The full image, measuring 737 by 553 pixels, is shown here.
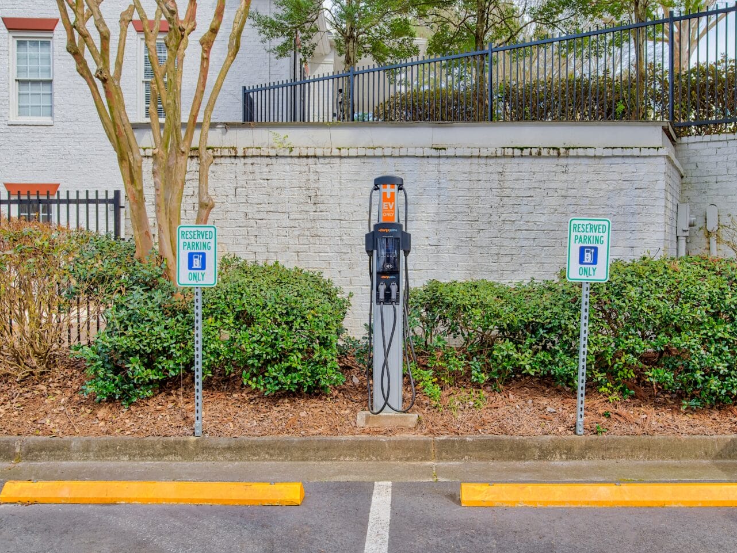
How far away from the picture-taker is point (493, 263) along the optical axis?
324 inches

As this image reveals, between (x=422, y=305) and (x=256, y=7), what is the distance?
9.59 metres

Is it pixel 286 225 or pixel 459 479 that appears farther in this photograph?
pixel 286 225

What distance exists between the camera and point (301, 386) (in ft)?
19.6

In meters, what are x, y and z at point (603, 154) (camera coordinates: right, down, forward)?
(2.93, -1.52, 8.02)

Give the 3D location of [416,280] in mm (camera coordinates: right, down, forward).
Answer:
(614, 52, 8330)

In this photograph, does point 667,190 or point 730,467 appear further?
point 667,190

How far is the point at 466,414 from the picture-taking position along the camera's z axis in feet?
18.4

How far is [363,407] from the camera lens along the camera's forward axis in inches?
229

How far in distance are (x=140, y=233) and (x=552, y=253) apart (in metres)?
4.91

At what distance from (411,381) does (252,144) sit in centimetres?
456

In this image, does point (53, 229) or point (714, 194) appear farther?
point (714, 194)

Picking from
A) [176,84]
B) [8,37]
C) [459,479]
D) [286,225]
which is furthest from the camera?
[8,37]

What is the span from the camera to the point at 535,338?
5.91 meters

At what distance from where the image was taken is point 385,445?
520 centimetres

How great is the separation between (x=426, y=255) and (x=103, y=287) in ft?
12.6

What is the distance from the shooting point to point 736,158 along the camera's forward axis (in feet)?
28.7

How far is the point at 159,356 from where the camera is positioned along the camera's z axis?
5.80 metres

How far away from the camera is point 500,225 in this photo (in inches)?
323

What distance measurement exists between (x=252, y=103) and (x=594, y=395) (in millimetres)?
8080

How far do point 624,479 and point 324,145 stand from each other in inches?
220

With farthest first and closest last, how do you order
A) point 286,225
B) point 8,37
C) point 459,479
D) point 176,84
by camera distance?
point 8,37 > point 286,225 > point 176,84 > point 459,479

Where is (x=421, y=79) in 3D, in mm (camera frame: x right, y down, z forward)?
(754, -2806, 9225)
